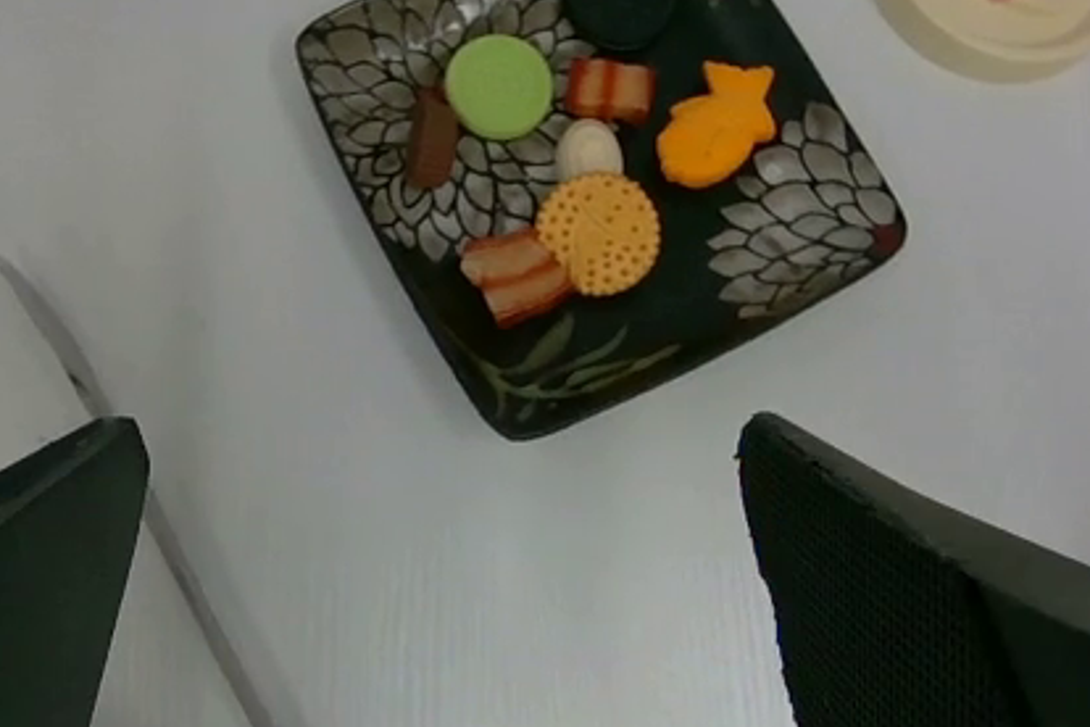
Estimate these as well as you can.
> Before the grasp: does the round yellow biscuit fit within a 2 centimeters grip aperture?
no
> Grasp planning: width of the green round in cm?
roughly 4.3 centimeters
